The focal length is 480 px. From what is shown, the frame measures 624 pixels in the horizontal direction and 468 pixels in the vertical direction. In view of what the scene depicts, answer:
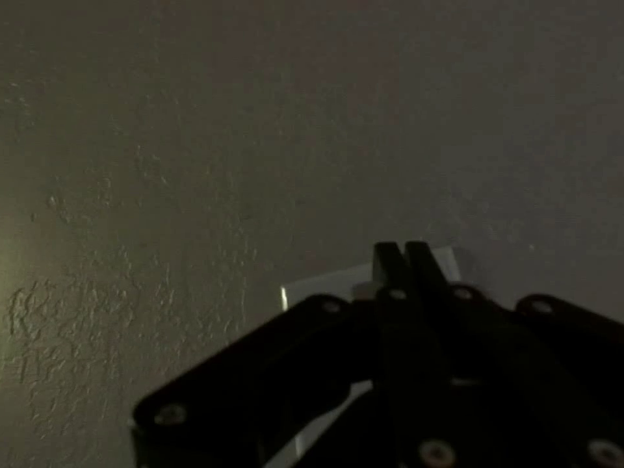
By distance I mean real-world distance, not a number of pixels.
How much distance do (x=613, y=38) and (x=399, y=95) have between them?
0.323ft

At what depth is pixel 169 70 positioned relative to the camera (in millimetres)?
315

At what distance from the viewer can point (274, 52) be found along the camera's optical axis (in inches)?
11.30

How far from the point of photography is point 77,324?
26.6cm

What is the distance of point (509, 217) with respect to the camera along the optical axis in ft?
0.67

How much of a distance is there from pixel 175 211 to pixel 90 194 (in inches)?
2.75

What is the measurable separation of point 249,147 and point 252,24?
3.63 inches

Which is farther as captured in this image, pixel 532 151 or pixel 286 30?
pixel 286 30

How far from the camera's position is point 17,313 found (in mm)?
285

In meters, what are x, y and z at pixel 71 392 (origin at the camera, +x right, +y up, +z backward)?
(-0.125, -0.083, -0.251)

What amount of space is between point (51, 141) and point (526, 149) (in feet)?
0.99

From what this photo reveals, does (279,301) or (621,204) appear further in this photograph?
(279,301)

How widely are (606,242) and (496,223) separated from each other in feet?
0.14

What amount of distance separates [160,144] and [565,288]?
0.763 ft

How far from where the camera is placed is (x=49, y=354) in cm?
26.6

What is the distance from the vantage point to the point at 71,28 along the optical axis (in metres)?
0.38

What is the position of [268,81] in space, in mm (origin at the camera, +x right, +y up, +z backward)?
(-26, 89, -280)

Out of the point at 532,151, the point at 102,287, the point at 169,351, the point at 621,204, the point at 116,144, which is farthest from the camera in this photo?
the point at 116,144

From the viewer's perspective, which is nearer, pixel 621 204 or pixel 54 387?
pixel 621 204

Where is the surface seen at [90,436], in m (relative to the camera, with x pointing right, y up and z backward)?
(-0.110, -0.100, -0.237)

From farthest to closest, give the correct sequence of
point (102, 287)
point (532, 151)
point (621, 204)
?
1. point (102, 287)
2. point (532, 151)
3. point (621, 204)

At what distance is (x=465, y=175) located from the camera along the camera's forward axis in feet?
0.71

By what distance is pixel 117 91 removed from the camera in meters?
0.33
